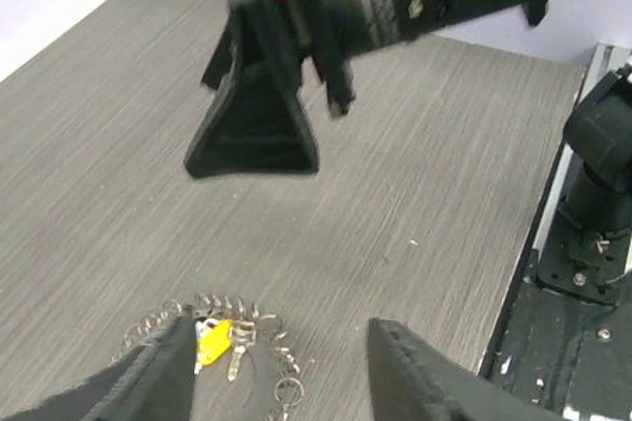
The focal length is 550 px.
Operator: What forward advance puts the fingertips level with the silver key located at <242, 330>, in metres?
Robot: Roughly 0.183 m ahead of the tips.
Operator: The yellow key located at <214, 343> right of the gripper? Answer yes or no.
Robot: no
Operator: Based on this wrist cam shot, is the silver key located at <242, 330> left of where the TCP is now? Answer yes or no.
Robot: yes
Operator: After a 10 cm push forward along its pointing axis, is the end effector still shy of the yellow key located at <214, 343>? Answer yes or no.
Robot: yes
